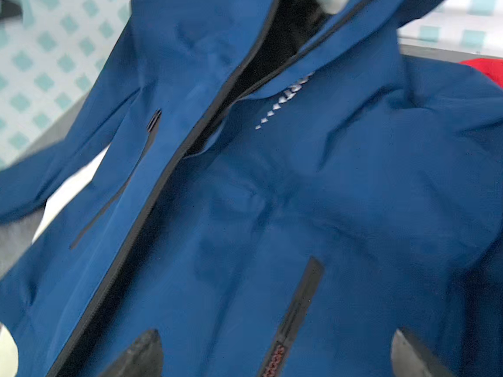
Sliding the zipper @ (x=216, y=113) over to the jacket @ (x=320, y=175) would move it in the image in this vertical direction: down.
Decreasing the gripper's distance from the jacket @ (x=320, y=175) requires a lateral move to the right.
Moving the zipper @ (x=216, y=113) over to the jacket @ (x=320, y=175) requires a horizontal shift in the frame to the right.
